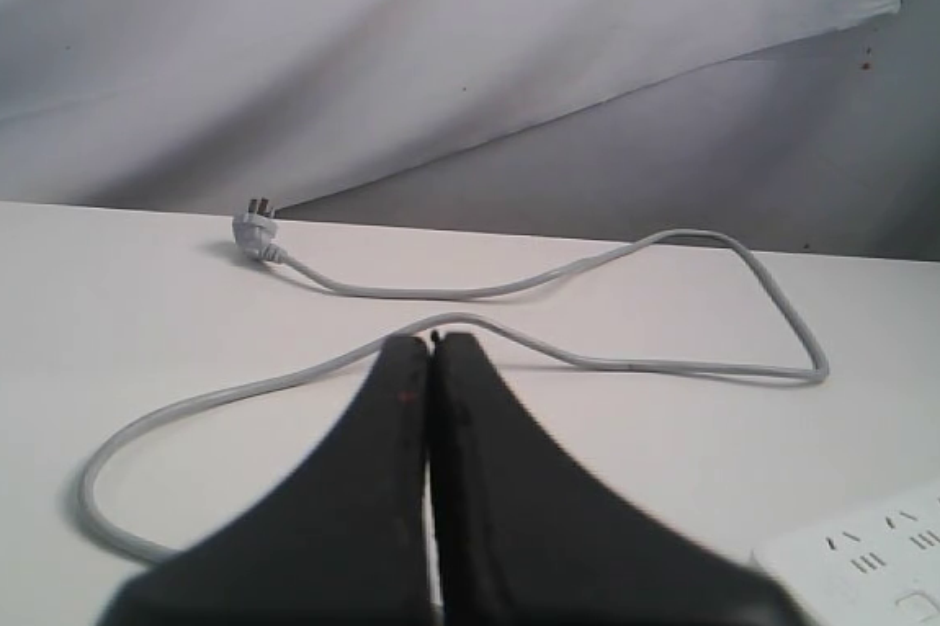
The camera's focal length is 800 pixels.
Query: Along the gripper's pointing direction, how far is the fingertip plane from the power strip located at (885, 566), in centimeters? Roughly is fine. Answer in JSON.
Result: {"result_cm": 19}
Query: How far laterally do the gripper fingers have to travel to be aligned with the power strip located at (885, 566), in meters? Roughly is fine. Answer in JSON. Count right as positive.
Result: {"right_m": 0.21}
